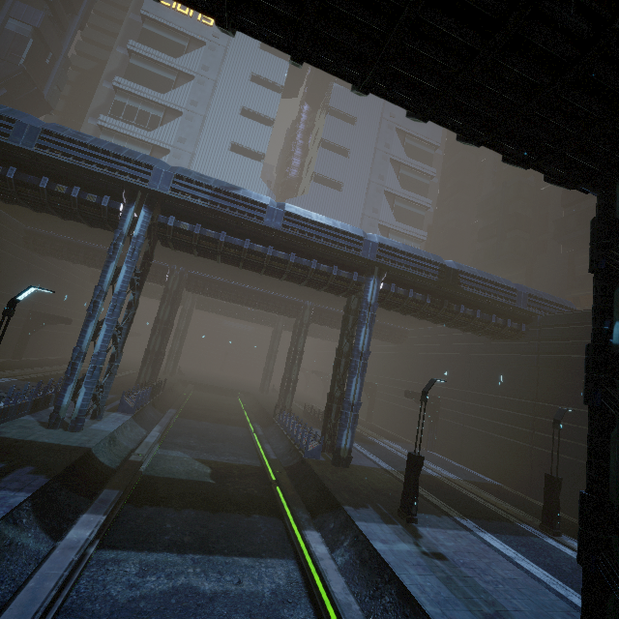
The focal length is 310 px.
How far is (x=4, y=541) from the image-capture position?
7.34 metres

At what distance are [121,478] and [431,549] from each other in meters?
11.2

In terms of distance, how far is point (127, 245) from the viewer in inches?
1053

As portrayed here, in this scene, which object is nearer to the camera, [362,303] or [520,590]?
[520,590]

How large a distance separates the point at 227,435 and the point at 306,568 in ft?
49.5

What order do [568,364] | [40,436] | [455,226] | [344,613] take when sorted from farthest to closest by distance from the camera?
[455,226]
[568,364]
[40,436]
[344,613]

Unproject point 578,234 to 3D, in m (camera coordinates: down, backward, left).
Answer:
(-7.87, -32.50, -28.29)

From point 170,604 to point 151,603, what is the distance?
443 millimetres

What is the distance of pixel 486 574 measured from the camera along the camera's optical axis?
9523 millimetres

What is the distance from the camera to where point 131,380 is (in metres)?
32.2

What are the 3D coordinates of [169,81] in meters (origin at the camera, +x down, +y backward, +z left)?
(-31.88, -43.31, 19.56)

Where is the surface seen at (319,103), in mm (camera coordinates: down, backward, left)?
(-39885, -60062, -1971)

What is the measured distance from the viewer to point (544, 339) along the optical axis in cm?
2122

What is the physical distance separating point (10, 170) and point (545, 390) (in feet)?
106

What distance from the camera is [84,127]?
41719 mm

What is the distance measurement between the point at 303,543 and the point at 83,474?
8.46 metres

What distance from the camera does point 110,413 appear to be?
1836 centimetres

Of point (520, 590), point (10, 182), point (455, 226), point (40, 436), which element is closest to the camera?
point (520, 590)

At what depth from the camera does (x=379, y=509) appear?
12.7 m

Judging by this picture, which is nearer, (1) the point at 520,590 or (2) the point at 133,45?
(1) the point at 520,590

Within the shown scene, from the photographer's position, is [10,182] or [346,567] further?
[10,182]

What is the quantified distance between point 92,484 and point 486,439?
24766 mm

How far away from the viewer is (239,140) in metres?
44.5
